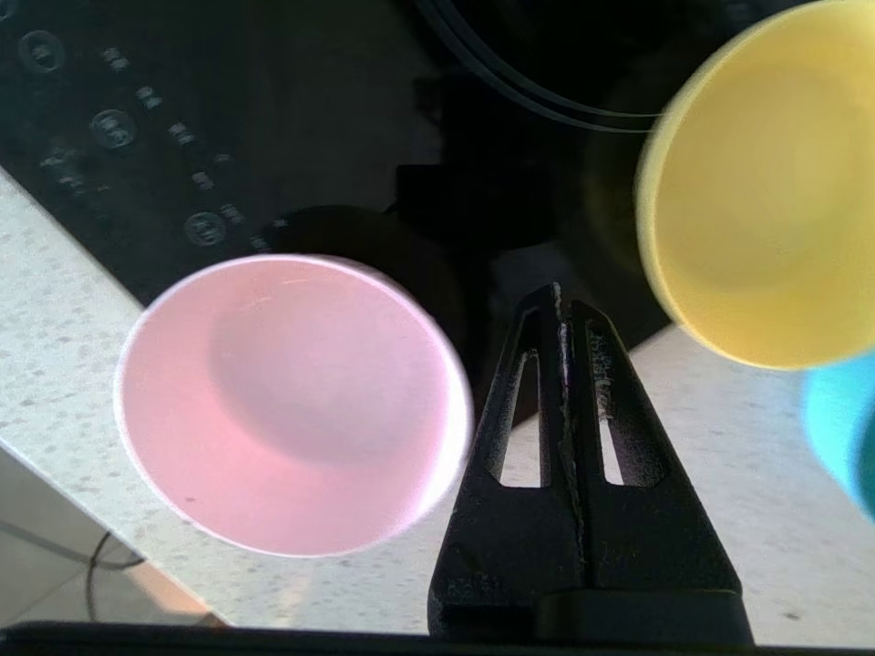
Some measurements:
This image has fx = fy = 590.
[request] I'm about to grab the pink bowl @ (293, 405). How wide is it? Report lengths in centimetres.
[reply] Around 13.0 centimetres
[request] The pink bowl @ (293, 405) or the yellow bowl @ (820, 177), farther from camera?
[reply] The pink bowl
